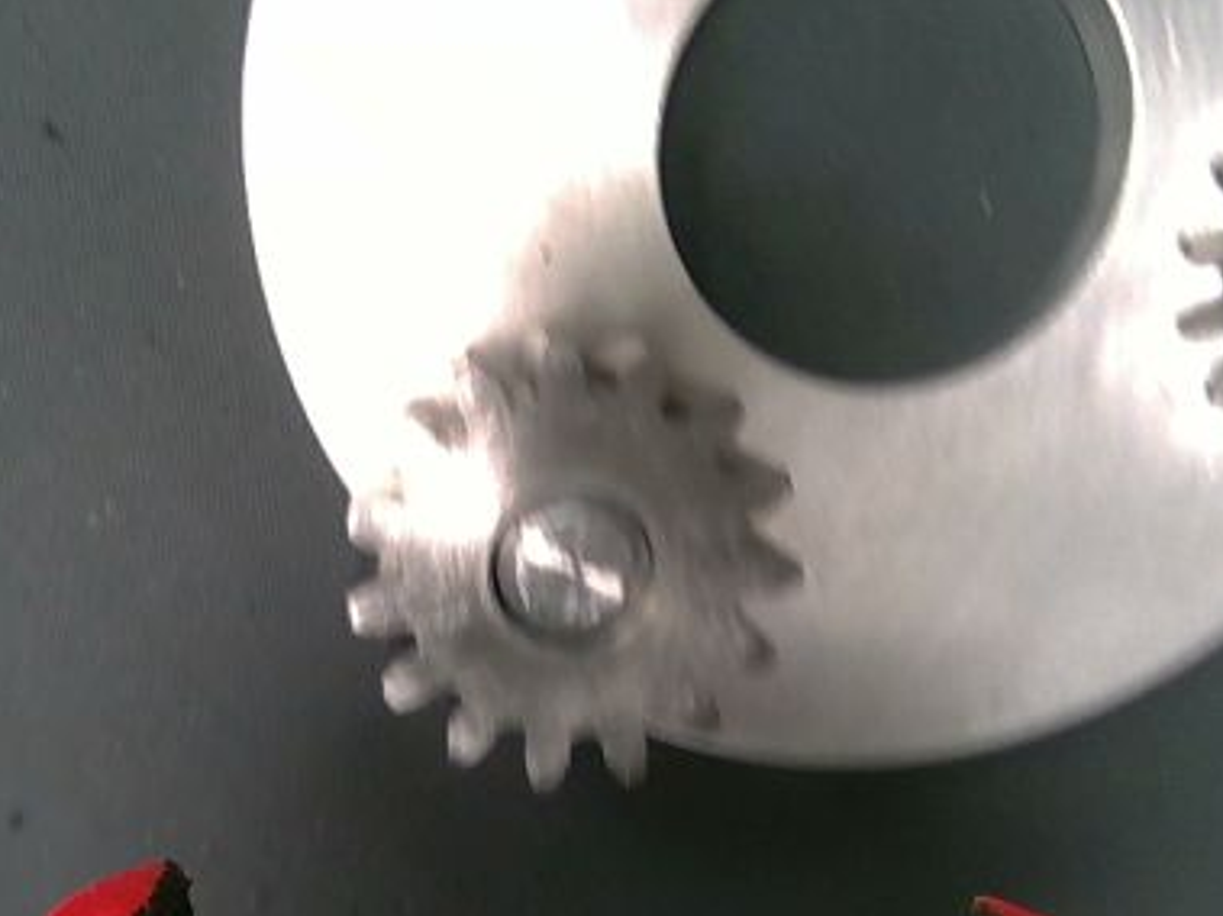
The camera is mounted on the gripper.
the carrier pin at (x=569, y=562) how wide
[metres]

0.014 m.

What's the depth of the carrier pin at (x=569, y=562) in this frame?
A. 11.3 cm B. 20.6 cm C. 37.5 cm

A

